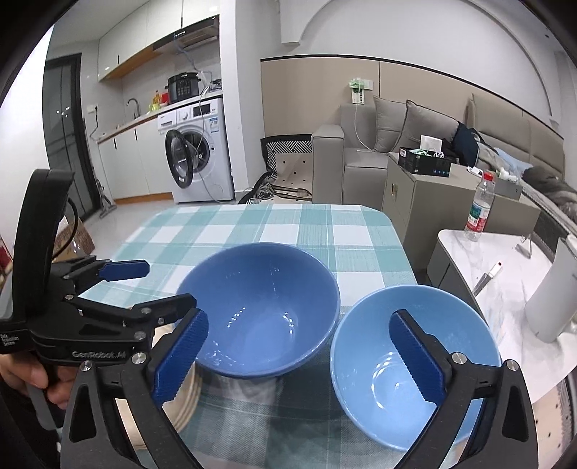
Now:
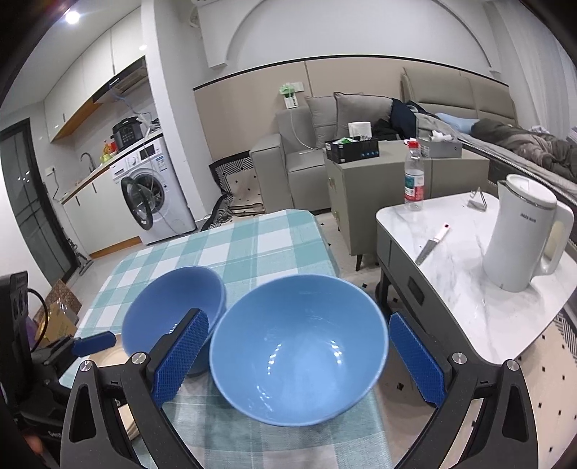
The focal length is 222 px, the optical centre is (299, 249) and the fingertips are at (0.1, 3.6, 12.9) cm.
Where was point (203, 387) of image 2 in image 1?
[269, 394]
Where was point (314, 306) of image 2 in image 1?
[427, 323]
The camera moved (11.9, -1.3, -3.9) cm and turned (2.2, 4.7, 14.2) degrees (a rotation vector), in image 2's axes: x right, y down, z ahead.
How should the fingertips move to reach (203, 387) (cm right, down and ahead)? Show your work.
In image 1: (269, 394)
Lens distortion: too large to triangulate
Depth ≈ 23.5 cm
Right of the camera ≈ -12.8 cm
Down from the camera ≈ 18.5 cm
Offset = (right, down, depth) - fingertips = (-12.8, 18.5, 23.5) - (0.1, 3.6, 12.9) = (-12.9, 14.9, 10.6) cm
Between the fingers? no
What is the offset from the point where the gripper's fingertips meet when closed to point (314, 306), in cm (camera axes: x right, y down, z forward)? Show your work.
In image 1: (427, 323)
Lens distortion: too large to triangulate
Depth ≈ 25.6 cm
Right of the camera = (x - centre x) × depth / focal length = (314 - 299) × 25.6 / 222 = 1.7 cm
Down from the camera = (y - centre y) × depth / focal length = (306 - 249) × 25.6 / 222 = 6.6 cm
Offset = (right, down, depth) - fingertips = (1.7, 6.6, 25.6) - (0.1, 3.6, 12.9) = (1.6, 3.0, 12.7) cm
Between the fingers? no
